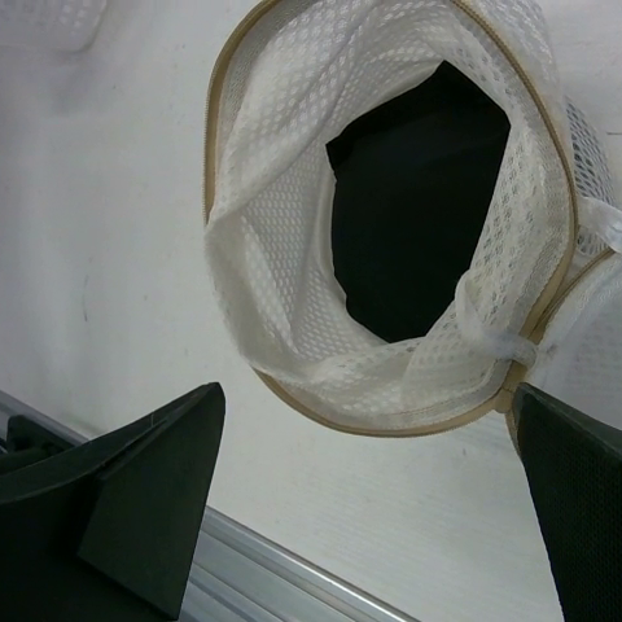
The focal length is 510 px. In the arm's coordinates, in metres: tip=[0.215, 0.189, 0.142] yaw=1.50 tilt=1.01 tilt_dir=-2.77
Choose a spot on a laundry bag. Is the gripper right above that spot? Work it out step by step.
Laundry bag: pixel (305, 65)
Going straight down, the gripper lands at: (445, 365)
Offset right in the picture ≈ -0.037 m
Offset up in the picture ≈ 0.109 m
Picture right, in the arm's axes = (cos(yaw), sin(yaw)) = (cos(1.50), sin(1.50)) = (0.071, 0.997)
Picture up, in the arm's axes = (-sin(yaw), cos(yaw)) = (-0.997, 0.071)
Move = offset right × picture right + offset up × picture up = -0.037 × (0.071, 0.997) + 0.109 × (-0.997, 0.071) = (-0.111, -0.029) m
Goal = tip + move = (0.215, 0.189) + (-0.111, -0.029) = (0.104, 0.160) m
Length of the move = √((-0.111)² + (-0.029)²) = 0.115 m
Lined up (within 0.02 m)? 0.115 ≥ 0.02, so no
